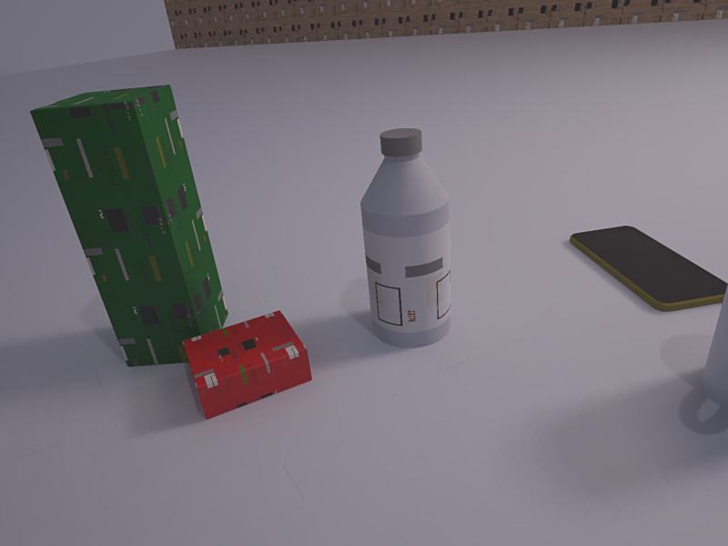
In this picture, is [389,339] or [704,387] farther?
[389,339]

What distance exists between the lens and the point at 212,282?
0.450m

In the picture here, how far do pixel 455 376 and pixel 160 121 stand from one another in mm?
283

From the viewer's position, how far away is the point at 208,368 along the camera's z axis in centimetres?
36.7

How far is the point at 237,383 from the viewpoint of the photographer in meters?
0.362

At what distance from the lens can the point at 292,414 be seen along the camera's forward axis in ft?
1.182

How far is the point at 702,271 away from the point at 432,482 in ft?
1.104

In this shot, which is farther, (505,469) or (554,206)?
(554,206)

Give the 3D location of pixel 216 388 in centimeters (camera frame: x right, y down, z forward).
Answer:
(-10.3, 8.0, 35.6)

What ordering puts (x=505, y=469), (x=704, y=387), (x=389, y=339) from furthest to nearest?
(x=389, y=339), (x=704, y=387), (x=505, y=469)

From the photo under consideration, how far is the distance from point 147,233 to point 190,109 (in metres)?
1.380

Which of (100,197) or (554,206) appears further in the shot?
(554,206)

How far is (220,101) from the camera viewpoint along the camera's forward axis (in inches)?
66.90

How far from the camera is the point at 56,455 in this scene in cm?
34.6

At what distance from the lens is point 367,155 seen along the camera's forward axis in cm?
94.7

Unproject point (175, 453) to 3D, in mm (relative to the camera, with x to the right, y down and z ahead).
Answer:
(-125, 119, 338)

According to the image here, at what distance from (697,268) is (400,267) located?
11.46 inches

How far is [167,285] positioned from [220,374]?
0.279 feet

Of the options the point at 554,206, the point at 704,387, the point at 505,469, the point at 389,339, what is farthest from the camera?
the point at 554,206

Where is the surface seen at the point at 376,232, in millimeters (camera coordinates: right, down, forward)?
(9, -30, 378)

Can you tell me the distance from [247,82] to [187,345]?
1926 mm

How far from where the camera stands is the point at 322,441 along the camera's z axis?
33.5cm

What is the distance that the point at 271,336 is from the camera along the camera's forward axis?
1.296 ft
